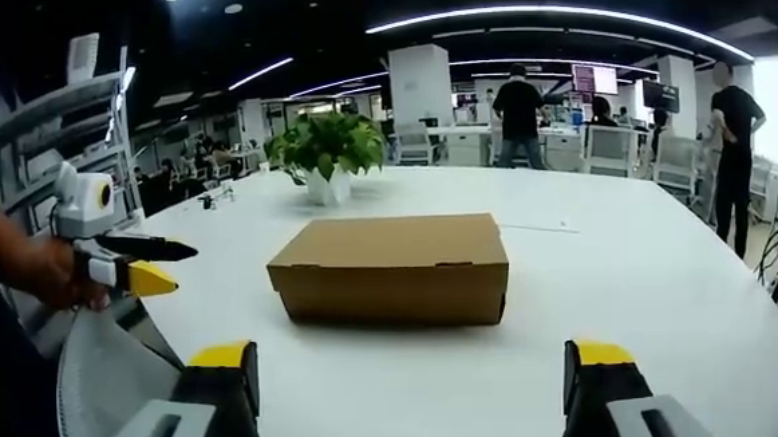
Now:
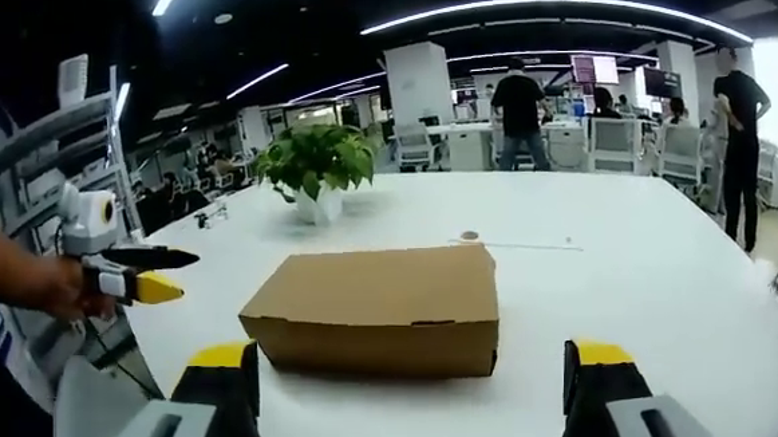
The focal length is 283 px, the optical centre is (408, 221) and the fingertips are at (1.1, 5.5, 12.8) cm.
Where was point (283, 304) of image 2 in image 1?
[310, 257]
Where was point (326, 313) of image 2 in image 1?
[351, 262]
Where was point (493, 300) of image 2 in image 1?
[503, 251]
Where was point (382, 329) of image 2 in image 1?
[407, 271]
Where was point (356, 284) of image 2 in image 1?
[381, 240]
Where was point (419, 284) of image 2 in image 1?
[437, 240]
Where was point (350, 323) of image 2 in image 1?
[379, 266]
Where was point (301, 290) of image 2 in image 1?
[328, 245]
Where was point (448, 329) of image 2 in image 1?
[466, 271]
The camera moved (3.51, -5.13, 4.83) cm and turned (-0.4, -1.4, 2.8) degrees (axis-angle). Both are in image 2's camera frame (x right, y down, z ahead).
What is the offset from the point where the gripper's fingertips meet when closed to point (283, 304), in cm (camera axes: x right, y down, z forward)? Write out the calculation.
In image 1: (310, 257)
Lens distortion: too large to triangulate
Depth ≈ 30.4 cm
Right of the camera ≈ -14.9 cm
Down from the camera ≈ 9.9 cm
Offset = (right, down, depth) − fingertips = (-14.9, 9.9, 30.4) − (1.1, 5.5, 12.8) = (-16.0, 4.4, 17.6) cm
Is that point where the fingertips would close? no
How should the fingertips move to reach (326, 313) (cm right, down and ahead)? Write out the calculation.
In image 1: (351, 262)
Lens distortion: too large to triangulate
Depth ≈ 28.2 cm
Right of the camera ≈ -8.8 cm
Down from the camera ≈ 9.7 cm
Offset = (right, down, depth) − fingertips = (-8.8, 9.7, 28.2) − (1.1, 5.5, 12.8) = (-9.9, 4.2, 15.4) cm
Is that point where the fingertips would close? no
